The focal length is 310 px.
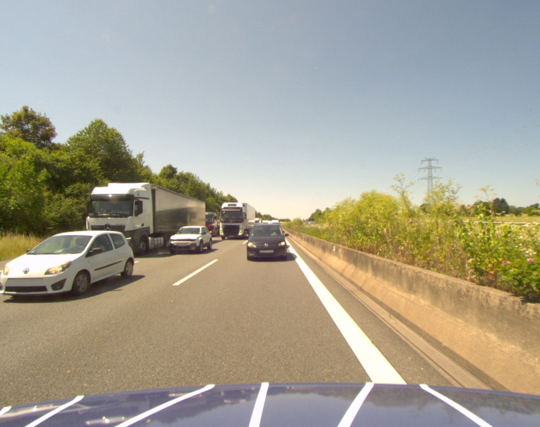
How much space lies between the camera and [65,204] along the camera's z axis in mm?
25512

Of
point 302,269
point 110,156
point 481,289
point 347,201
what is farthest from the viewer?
point 110,156

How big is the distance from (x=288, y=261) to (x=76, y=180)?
92.2ft

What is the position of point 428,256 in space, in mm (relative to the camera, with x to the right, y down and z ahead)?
(2950, 819, 5796)

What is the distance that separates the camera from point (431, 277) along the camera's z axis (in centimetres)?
482

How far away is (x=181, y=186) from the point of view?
213ft

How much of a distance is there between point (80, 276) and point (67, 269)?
1.37 ft

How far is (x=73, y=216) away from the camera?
26436 millimetres

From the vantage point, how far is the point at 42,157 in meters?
28.1

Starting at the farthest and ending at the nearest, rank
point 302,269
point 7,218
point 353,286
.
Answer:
point 7,218
point 302,269
point 353,286

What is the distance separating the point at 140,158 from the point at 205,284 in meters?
47.9

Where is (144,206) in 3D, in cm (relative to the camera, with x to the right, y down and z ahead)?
(-682, -36, 1669)

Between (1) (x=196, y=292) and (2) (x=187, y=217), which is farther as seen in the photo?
(2) (x=187, y=217)

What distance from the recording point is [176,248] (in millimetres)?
16703

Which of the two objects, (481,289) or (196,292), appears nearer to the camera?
(481,289)

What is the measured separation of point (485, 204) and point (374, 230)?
3804mm

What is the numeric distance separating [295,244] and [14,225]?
2029cm

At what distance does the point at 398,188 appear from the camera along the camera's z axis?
6508mm

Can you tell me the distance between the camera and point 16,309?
6422 mm

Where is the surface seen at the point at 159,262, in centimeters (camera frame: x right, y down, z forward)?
(-510, 227, 1405)

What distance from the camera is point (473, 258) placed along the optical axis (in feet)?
11.5

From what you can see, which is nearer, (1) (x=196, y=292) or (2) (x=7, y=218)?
(1) (x=196, y=292)

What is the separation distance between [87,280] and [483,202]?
311 inches
